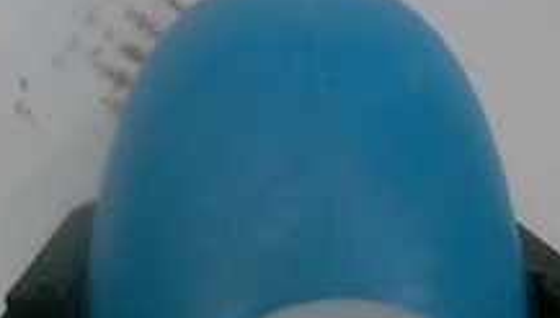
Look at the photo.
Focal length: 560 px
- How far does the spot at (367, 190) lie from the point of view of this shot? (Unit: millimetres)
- 76 mm.
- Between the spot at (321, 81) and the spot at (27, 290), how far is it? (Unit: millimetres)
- 50 mm.
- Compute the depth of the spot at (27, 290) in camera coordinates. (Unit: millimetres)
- 73 mm.
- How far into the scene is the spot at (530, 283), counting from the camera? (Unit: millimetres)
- 88 mm.
